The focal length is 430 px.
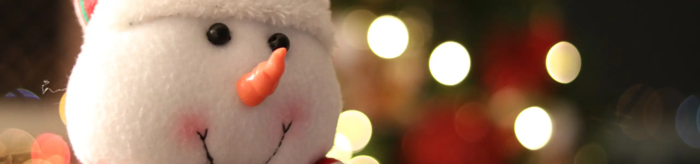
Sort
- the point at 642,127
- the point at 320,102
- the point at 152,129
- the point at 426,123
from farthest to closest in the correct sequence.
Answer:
the point at 642,127, the point at 426,123, the point at 320,102, the point at 152,129

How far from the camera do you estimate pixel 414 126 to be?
702 millimetres

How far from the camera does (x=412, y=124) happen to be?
70cm

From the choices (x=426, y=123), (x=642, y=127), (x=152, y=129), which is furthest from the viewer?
(x=642, y=127)

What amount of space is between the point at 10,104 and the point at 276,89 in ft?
2.52

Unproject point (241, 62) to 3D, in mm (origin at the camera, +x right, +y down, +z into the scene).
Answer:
(-55, -10, 219)

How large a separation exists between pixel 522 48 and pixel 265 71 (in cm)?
62

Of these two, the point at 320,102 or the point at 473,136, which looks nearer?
the point at 320,102

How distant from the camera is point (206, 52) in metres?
0.22

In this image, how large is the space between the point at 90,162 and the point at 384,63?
518 mm

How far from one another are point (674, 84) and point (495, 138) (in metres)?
0.42

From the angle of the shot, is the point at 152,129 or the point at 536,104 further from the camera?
the point at 536,104

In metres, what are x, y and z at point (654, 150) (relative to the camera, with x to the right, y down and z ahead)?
(0.59, 0.13, 0.84)

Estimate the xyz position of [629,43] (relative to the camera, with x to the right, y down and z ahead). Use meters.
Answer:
(0.53, -0.07, 0.82)

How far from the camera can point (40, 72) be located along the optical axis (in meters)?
0.76

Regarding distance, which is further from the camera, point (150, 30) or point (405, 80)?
point (405, 80)

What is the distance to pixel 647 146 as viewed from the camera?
0.84m

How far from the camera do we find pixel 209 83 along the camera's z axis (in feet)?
0.69

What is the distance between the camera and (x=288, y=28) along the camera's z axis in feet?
0.81

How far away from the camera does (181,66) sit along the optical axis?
0.21 m

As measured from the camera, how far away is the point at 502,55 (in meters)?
0.72

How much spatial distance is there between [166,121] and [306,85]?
73mm

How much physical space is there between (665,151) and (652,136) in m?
0.04
